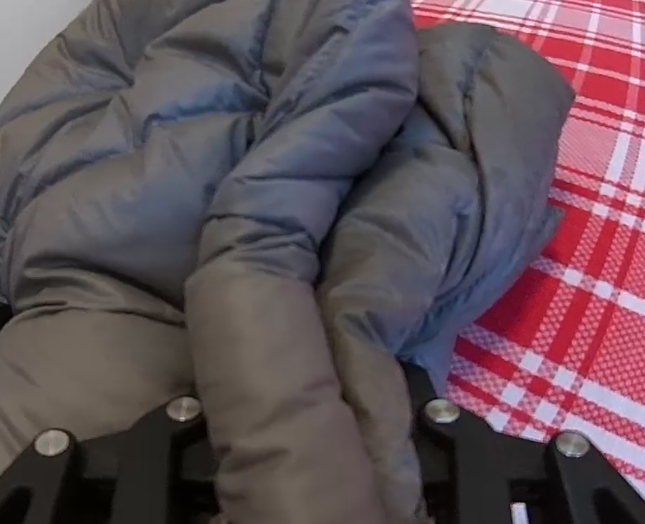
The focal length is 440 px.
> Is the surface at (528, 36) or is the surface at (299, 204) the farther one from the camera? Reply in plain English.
The surface at (528, 36), I'd say.
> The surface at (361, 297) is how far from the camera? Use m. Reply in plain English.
0.097 meters or so.
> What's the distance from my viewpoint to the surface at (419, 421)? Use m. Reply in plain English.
That's 0.083 meters.
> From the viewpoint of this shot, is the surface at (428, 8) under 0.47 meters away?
yes
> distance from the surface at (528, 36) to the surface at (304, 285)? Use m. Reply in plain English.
Looks like 0.270 meters.
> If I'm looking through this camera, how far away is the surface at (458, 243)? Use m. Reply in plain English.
I'd say 0.112 meters.
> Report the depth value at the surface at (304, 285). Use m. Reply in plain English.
The surface at (304, 285) sits about 0.093 meters away.
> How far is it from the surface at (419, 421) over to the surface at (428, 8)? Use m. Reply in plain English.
They're about 0.339 meters apart.
